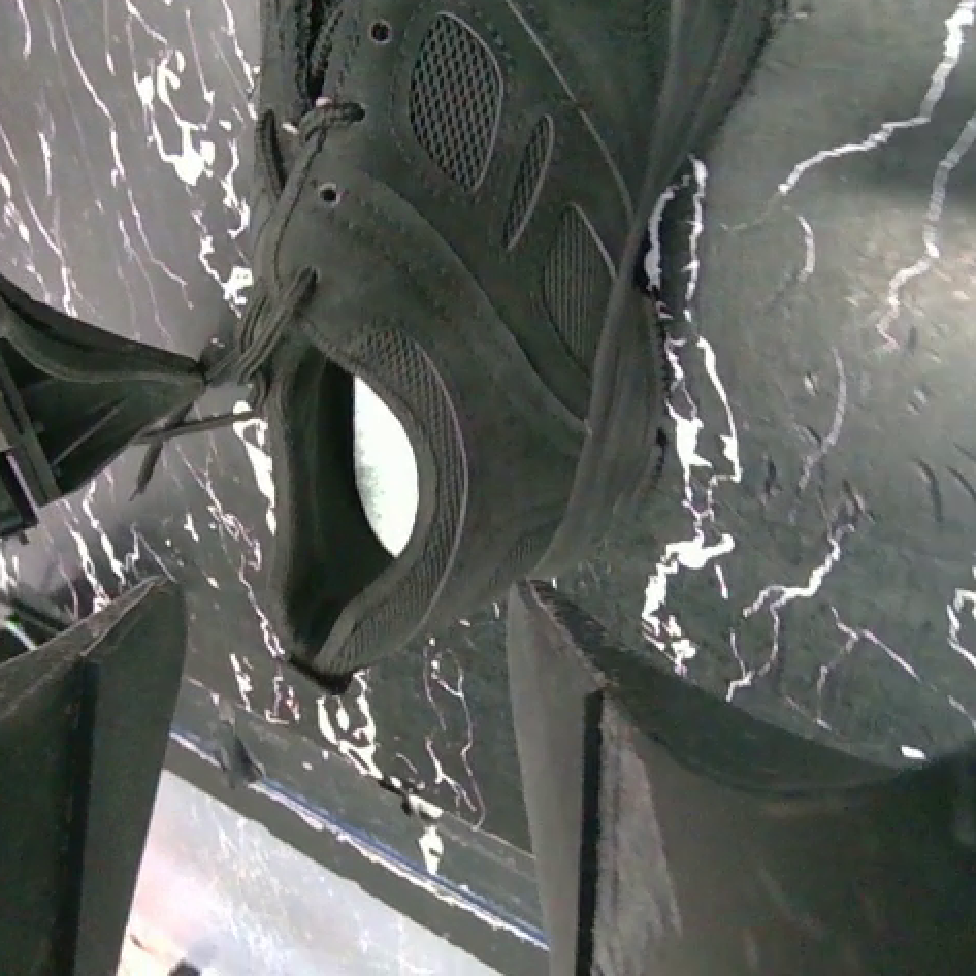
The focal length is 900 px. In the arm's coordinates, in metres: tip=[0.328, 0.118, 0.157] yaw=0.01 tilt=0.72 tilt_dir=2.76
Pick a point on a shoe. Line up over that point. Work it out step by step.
Shoe: pixel (485, 114)
Going straight down, the gripper lands at: (632, 356)
Error right in the image: about -0.023 m
Error up in the image: about 0.060 m
Image right, in the arm's axes = (cos(yaw), sin(yaw)) = (cos(0.01), sin(0.01)) = (1.000, 0.010)
Image up, in the arm's axes = (-sin(yaw), cos(yaw)) = (-0.010, 1.000)
Move = error right * image right + error up * image up = -0.023 * (1.000, 0.010) + 0.060 * (-0.010, 1.000) = (-0.024, 0.060) m
New position = tip + move = (0.328, 0.118) + (-0.024, 0.060) = (0.304, 0.178) m
Length of the move = sqrt((-0.024)^2 + 0.060^2) = 0.065 m
Lined up to begin with (within 0.02 m)? 0.065 >= 0.02, so no
